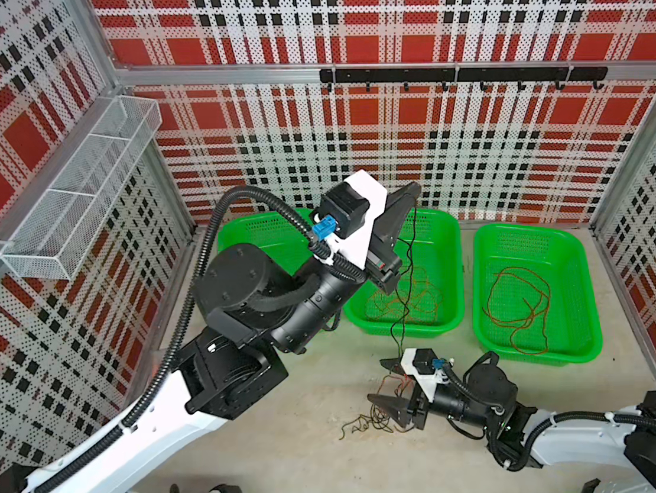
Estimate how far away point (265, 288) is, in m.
0.333
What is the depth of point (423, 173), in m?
1.162
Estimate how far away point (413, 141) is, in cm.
108.5
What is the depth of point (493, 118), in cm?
102.9
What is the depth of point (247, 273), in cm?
33.5
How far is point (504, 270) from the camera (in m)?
1.113
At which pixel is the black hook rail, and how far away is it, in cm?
(369, 77), 89.7 cm
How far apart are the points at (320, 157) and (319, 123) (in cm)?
10.3
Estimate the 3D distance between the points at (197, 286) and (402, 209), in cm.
19.6
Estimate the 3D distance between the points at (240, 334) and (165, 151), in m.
0.890
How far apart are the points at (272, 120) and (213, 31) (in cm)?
21.7
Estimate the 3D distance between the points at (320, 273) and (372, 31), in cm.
66.1
